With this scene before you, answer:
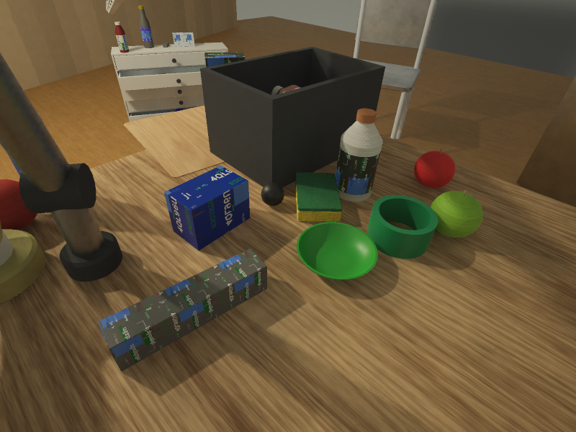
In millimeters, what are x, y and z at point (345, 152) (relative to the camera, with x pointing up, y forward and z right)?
(105, 551, 95)

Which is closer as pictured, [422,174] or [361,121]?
[361,121]

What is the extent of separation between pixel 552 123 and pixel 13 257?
2.147 m

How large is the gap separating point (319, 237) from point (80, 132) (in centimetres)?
229.8

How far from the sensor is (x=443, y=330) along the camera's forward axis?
1.315 feet

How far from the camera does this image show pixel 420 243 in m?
0.476

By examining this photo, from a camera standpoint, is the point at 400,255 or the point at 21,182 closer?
the point at 21,182

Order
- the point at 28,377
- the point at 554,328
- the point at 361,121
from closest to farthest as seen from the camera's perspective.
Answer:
the point at 28,377, the point at 554,328, the point at 361,121

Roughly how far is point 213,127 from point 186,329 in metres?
0.419

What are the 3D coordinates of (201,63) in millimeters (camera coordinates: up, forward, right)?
(1015, 2219, -575)

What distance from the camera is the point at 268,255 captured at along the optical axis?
487 mm

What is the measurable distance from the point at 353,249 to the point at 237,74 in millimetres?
415

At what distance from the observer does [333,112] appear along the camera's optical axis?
24.48 inches

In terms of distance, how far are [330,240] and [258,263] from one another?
0.140 metres

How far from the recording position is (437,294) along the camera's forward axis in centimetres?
44.4

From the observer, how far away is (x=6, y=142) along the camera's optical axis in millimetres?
301

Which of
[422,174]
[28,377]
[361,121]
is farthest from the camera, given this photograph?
[422,174]

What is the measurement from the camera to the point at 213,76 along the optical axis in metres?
0.590

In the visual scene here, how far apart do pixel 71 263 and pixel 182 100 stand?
2.138 metres

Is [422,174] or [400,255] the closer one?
[400,255]

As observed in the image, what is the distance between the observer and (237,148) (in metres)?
0.632

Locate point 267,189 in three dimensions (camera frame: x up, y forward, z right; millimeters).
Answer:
(44, 556, -34)

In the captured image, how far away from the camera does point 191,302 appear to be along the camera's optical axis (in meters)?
0.367
